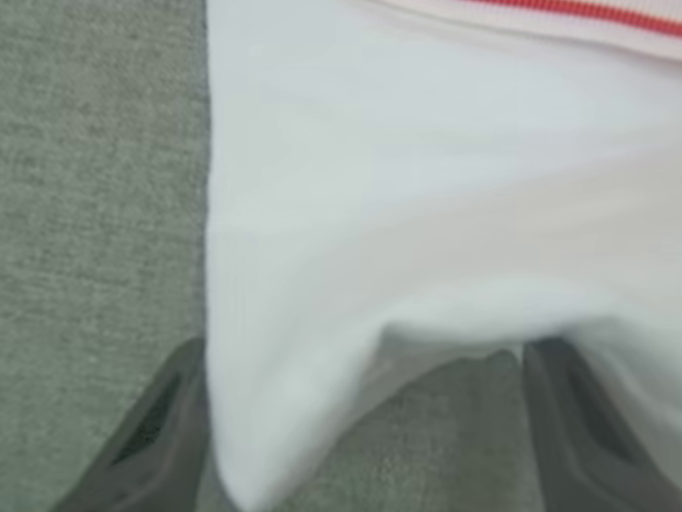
From the viewpoint of this photo, the white sleeve at column 610, row 212 is 12.3 centimetres away.
The distance between the lens and the spot at column 193, row 317 is 11.3 centimetres.
The depth of the spot at column 85, row 124 is 12.1 centimetres.
The 3D distance between the white sleeve at column 610, row 212 and the spot at column 155, row 259 comes to 7.2 centimetres.
From the viewpoint of this photo, the spot at column 282, row 234 is 11.9 centimetres away.
